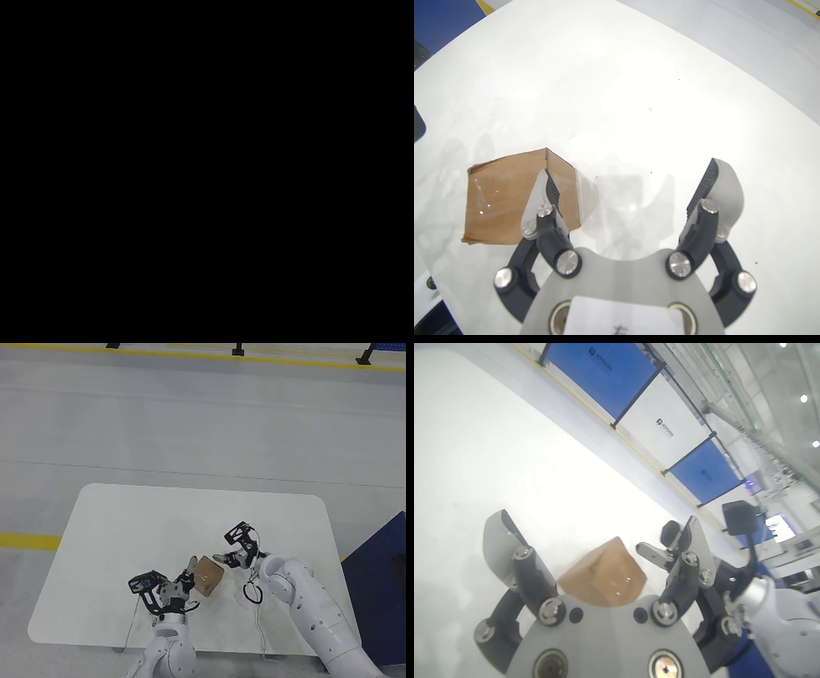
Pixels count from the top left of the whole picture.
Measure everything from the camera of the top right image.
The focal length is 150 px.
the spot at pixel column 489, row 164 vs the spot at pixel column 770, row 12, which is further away the spot at pixel column 770, row 12
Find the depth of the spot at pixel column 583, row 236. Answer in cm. approx. 19.7 centimeters
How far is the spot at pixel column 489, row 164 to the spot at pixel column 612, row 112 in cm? approx. 18.1 centimeters
